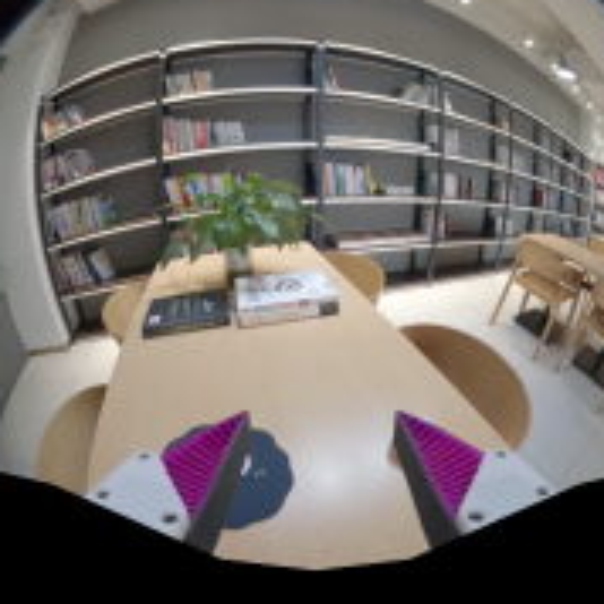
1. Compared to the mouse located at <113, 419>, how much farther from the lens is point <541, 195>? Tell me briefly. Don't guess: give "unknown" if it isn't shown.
unknown
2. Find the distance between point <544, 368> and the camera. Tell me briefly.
About 149 cm.
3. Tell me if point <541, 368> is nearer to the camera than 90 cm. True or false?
False
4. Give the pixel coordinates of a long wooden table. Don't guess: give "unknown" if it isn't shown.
<276, 381>
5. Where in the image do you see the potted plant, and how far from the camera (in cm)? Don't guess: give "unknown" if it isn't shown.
<242, 222>, 80 cm
